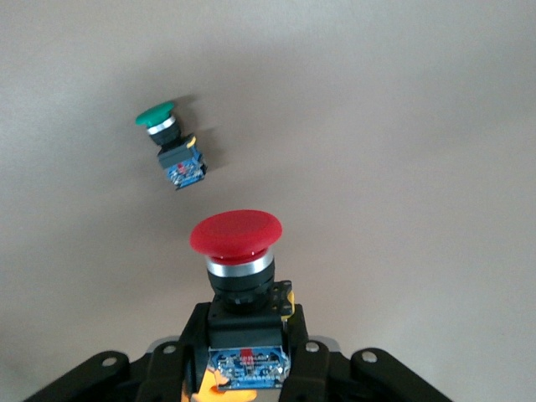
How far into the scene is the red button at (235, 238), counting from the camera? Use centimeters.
13.1 cm.
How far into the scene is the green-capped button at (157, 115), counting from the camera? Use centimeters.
29.6 cm.
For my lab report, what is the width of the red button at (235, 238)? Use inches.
1.5 in.
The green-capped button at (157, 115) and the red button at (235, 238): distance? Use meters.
0.210 m.
